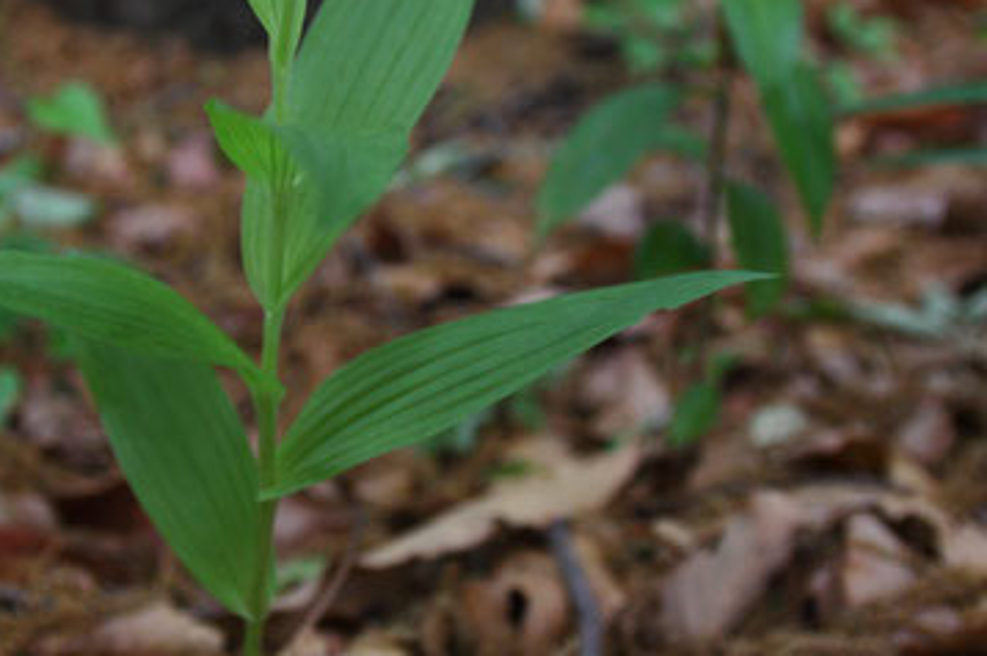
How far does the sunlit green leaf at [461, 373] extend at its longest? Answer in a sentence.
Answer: That's around 10.0 centimeters.
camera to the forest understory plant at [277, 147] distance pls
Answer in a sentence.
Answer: Its depth is about 32.2 centimeters.
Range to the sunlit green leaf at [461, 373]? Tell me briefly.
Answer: Around 33.8 centimeters.
